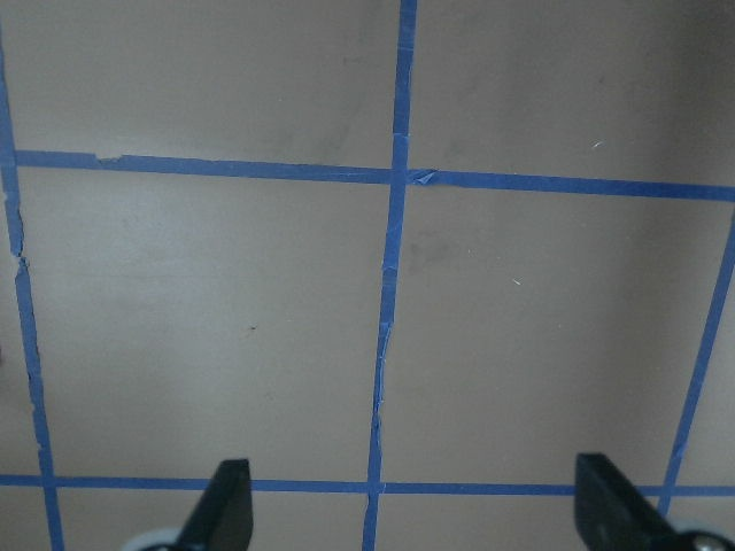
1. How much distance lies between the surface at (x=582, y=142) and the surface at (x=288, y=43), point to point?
19.4 centimetres
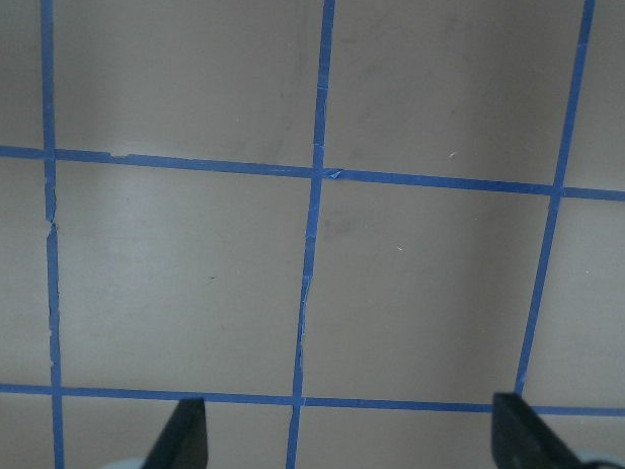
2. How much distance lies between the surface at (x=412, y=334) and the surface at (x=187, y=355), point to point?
22.9 centimetres
